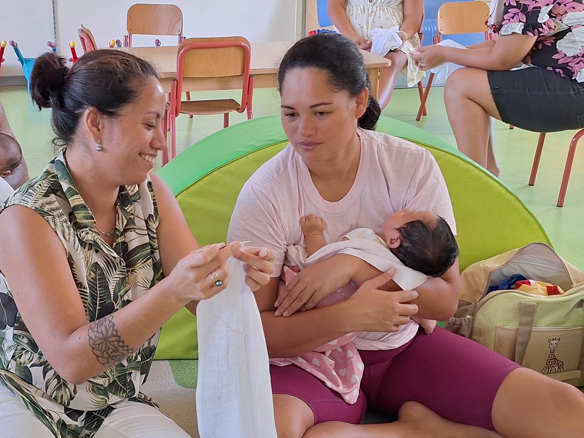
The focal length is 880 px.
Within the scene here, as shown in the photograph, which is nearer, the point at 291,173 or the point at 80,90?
the point at 80,90

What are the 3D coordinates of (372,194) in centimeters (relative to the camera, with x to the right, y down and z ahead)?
(20, -6, 231)

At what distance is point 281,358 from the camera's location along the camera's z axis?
2.24 meters

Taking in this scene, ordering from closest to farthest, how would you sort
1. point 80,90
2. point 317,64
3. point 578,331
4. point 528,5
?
point 80,90, point 317,64, point 578,331, point 528,5

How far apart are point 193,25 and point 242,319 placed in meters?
6.07

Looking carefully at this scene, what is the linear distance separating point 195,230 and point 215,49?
2.06 metres

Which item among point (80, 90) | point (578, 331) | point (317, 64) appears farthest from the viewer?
point (578, 331)

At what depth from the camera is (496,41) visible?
4364 millimetres

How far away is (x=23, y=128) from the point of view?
5901mm

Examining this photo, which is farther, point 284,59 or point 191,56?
point 191,56

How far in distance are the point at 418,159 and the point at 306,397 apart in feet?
2.23

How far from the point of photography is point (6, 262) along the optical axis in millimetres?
1732

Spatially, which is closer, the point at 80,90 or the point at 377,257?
the point at 80,90

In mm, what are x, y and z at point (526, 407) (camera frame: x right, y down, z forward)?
(556, 454, 2188)

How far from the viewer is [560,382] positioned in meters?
2.29

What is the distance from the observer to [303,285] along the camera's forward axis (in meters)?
2.14

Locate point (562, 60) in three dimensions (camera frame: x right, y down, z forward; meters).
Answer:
(1.26, -0.75, 4.38)

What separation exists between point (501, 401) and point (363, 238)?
1.71ft

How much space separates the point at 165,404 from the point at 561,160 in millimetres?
3725

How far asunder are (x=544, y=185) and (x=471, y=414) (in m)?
2.96

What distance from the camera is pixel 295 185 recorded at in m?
2.27

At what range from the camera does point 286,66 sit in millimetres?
2201

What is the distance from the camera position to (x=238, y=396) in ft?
5.82
